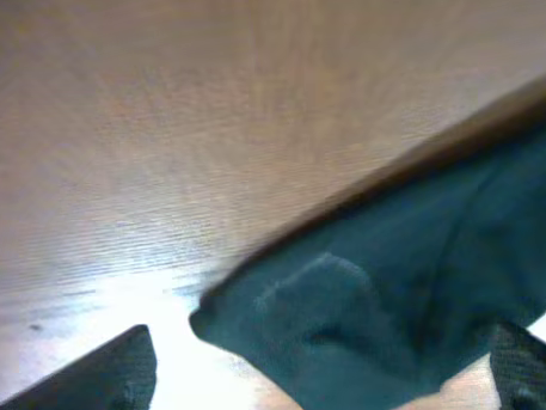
To reach the dark garment located at (x=357, y=313), the hand has to go right.
The estimated depth of the dark garment located at (x=357, y=313) from the camera is 21.0 centimeters.
